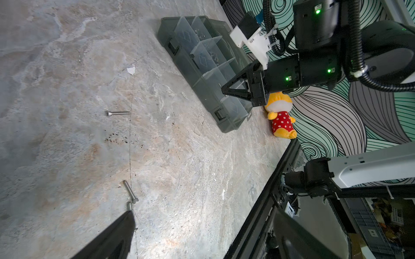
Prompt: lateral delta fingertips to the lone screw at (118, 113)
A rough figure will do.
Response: 147 millimetres to the left

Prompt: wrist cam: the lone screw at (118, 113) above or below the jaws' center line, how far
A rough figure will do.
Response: 3 millimetres up

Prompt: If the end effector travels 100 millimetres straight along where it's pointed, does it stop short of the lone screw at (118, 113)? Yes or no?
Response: yes

